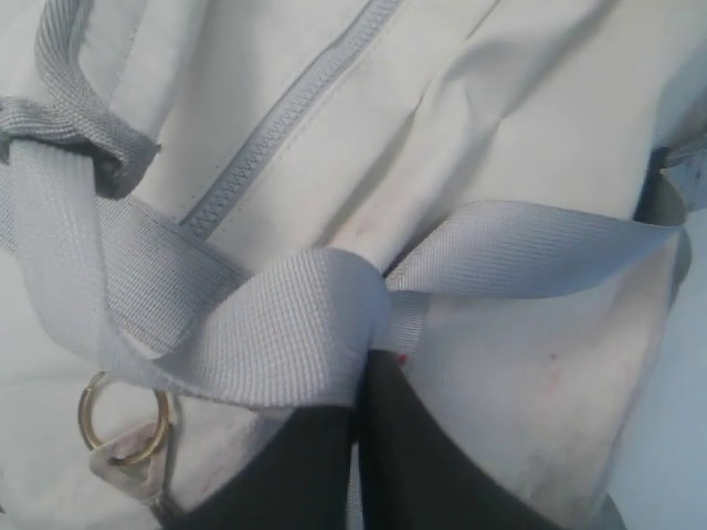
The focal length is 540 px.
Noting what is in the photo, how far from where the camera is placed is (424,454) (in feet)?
0.25

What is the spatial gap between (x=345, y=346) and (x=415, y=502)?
0.04 meters

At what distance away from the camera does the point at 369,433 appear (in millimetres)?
94

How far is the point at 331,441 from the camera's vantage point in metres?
0.08

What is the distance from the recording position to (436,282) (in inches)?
6.14

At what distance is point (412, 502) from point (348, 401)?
31 millimetres

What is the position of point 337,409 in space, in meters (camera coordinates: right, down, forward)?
(-0.002, 0.028, 0.090)

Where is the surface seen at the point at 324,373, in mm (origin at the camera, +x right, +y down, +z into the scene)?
(-5, 24, 98)

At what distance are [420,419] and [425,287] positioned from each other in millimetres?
71

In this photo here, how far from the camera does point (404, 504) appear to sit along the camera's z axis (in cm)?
6.5

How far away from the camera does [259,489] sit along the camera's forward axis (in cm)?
6.7

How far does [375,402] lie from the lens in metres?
0.09

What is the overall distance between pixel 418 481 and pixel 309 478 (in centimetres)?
1.4

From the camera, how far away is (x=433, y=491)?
0.07 m

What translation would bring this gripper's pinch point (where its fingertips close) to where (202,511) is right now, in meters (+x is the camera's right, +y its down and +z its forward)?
(-0.018, -0.001, -0.058)

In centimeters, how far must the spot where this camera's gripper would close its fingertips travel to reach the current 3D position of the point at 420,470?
4.7

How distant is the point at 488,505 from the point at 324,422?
0.03m

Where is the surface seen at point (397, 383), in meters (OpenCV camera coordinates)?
(0.008, 0.026, 0.099)

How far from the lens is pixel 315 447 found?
0.256ft
